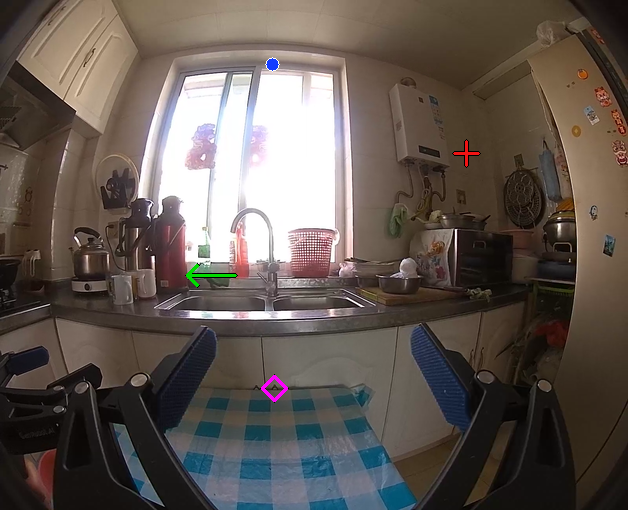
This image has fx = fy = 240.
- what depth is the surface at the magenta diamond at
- about 624 millimeters
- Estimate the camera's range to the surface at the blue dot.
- about 1216 millimeters
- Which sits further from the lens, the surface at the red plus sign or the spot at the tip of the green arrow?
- the surface at the red plus sign
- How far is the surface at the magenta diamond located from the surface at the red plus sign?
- about 1787 millimeters
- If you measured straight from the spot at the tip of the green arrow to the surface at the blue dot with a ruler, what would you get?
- about 1436 millimeters
